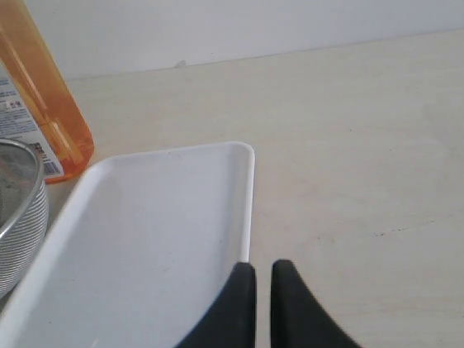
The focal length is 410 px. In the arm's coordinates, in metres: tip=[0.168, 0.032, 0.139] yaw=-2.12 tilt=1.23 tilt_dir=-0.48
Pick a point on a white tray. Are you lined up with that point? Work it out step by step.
White tray: at (147, 239)
Spot straight below the gripper: below the picture
Gap right in the picture ≈ -0.136 m
Gap up in the picture ≈ 0.186 m
Picture right, in the arm's axes = (cos(yaw), sin(yaw)) = (cos(-2.12), sin(-2.12)) = (-0.522, -0.853)
Picture up, in the arm's axes = (-sin(yaw), cos(yaw)) = (0.853, -0.522)
Move = gap right × picture right + gap up × picture up = -0.136 × (-0.522, -0.853) + 0.186 × (0.853, -0.522) = (0.230, 0.019) m
New position = tip + move = (0.168, 0.032) + (0.230, 0.019) = (0.398, 0.051) m
Distance to move = √(0.230² + 0.019²) = 0.231 m
Lined up (within 0.02 m)? 0.231 ≥ 0.02, so no
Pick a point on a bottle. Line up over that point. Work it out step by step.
Bottle: at (41, 116)
Spot straight below the gripper: below the picture
Gap right in the picture ≈ -0.244 m
Gap up in the picture ≈ 0.295 m
Picture right, in the arm's axes = (cos(yaw), sin(yaw)) = (cos(-2.12), sin(-2.12)) = (-0.522, -0.853)
Picture up, in the arm's axes = (-sin(yaw), cos(yaw)) = (0.853, -0.522)
Move = gap right × picture right + gap up × picture up = -0.244 × (-0.522, -0.853) + 0.295 × (0.853, -0.522) = (0.379, 0.054) m
New position = tip + move = (0.168, 0.032) + (0.379, 0.054) = (0.547, 0.086) m
Distance to move = √(0.379² + 0.054²) = 0.383 m
Lined up already (within 0.02 m)? 0.383 ≥ 0.02, so no
